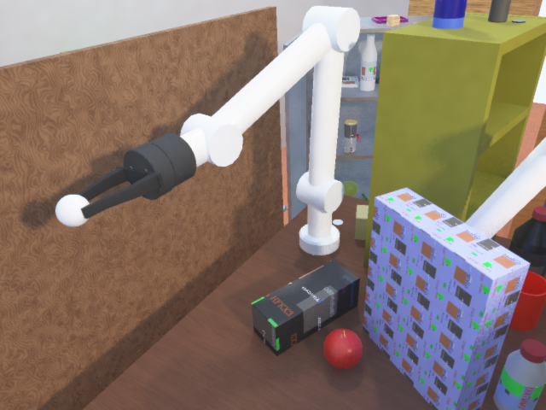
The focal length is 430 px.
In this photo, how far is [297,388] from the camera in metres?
0.669

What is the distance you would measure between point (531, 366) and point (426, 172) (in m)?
0.320

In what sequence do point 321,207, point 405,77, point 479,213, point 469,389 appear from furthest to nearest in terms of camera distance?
1. point 321,207
2. point 405,77
3. point 479,213
4. point 469,389

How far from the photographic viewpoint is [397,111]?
709 millimetres

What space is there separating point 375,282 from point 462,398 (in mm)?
197

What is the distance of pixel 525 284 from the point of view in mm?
770

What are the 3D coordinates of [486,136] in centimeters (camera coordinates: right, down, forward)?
(34.1, -11.0, 68.3)

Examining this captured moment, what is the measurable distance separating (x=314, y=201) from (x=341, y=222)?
19.5cm

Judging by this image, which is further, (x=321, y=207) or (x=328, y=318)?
(x=321, y=207)

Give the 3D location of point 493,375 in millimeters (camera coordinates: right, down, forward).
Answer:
(348, 268, 674)

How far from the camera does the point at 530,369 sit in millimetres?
568

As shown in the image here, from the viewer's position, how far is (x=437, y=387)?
60.7cm

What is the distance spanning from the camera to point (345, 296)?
776mm

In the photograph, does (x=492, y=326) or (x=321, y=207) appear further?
(x=321, y=207)

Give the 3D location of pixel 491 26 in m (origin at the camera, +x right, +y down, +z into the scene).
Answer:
(0.348, -0.284, 0.681)

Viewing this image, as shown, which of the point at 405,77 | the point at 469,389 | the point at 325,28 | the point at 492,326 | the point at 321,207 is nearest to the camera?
the point at 492,326

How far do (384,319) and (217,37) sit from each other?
0.653 metres

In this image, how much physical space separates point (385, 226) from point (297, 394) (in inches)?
11.48

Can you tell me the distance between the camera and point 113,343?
2.899 ft

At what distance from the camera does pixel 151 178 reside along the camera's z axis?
56.2 centimetres

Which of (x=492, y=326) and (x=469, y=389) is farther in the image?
(x=469, y=389)

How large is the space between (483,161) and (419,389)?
0.490 meters

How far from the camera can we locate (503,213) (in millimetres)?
590
